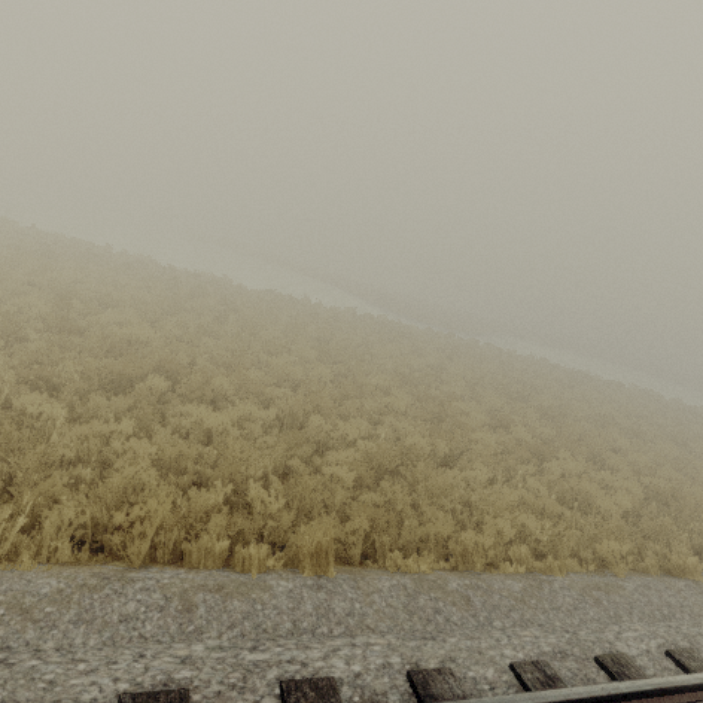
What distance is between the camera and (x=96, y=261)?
22.3 m

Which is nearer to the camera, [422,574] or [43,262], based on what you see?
[422,574]

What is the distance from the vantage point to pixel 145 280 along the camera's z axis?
61.4ft

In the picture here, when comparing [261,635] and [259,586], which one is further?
[259,586]

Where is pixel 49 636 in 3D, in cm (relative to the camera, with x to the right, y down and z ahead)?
(-224, 211, 363)

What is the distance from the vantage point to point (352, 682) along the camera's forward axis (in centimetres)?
380

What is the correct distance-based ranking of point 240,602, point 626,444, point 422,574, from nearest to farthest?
1. point 240,602
2. point 422,574
3. point 626,444

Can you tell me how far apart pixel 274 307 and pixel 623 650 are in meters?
18.7

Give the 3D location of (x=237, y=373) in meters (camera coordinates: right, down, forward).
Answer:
(-2.57, 0.47, 10.80)

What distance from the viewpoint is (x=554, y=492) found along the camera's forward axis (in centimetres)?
969

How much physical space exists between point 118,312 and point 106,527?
1019 cm

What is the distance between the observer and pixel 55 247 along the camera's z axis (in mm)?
20175

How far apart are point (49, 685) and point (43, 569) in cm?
143

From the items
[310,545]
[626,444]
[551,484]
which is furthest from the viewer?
[626,444]

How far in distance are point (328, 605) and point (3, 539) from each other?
3.11 metres

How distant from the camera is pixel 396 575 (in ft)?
18.3

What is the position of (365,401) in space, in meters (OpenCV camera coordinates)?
(0.37, 1.27, 12.30)

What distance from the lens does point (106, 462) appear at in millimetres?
6928

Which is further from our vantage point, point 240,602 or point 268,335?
point 268,335

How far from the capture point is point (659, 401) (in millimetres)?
29218

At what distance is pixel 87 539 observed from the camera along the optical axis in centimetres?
530

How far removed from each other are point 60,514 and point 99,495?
0.59m
